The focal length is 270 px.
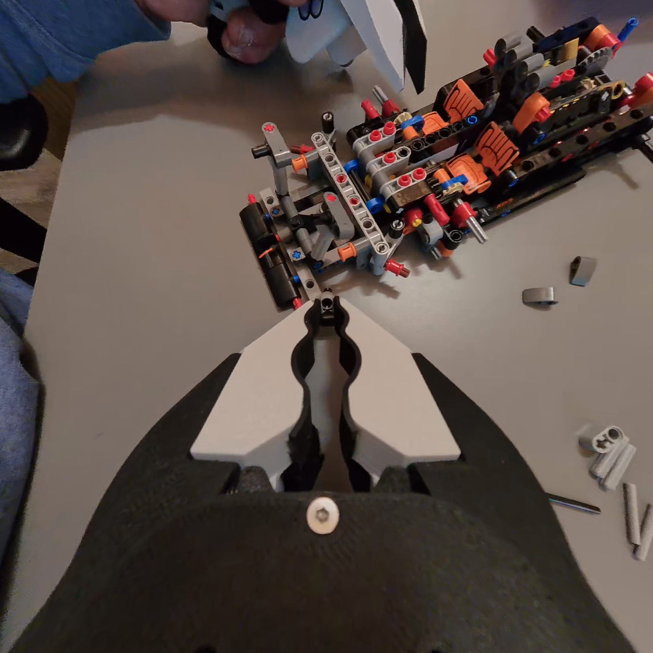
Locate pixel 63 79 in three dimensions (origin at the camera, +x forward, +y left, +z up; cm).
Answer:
(20.2, 19.5, 18.3)

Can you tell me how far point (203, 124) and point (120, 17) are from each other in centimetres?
7.1

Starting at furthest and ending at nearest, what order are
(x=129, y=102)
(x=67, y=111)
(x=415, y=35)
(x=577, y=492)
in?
(x=67, y=111) → (x=129, y=102) → (x=415, y=35) → (x=577, y=492)

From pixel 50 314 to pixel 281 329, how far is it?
18.2 cm

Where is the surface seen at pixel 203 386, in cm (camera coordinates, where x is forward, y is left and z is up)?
(8.1, 3.6, -1.8)

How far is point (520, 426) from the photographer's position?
13.8cm

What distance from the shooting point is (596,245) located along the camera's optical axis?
0.510ft

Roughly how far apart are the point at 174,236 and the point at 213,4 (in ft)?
0.531

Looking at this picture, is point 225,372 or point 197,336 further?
point 197,336

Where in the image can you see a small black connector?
[325,304]

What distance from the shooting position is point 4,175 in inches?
48.56

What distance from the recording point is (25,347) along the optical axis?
17.7 centimetres

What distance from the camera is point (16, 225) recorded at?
334 mm

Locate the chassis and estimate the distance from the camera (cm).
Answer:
[406,183], 13.8 cm

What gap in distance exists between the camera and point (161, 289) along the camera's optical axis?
0.584ft

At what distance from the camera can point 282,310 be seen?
166mm

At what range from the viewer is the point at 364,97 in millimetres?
198

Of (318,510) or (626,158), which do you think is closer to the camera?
(318,510)

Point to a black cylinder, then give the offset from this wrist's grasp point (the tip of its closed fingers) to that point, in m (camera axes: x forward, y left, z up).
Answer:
[268,247], offset (0.015, 0.036, 0.034)

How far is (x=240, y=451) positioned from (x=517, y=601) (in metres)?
0.055
